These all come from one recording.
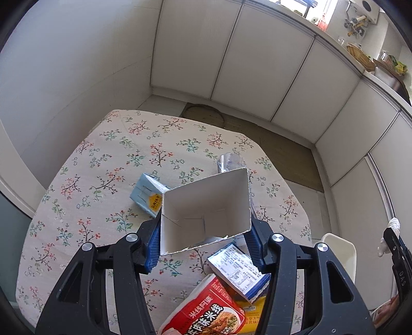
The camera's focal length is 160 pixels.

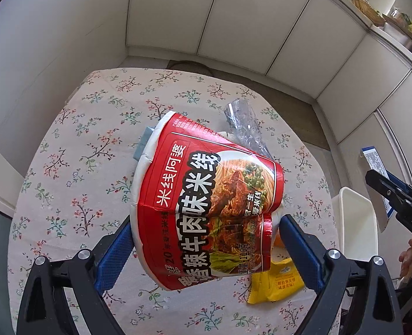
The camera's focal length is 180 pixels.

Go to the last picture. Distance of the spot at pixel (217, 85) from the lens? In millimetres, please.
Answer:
395 mm
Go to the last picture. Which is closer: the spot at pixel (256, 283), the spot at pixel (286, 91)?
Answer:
the spot at pixel (256, 283)
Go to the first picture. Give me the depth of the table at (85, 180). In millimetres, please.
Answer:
253 mm
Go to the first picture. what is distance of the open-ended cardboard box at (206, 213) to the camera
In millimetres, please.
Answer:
110 mm
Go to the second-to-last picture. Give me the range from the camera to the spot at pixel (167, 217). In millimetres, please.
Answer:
98 mm
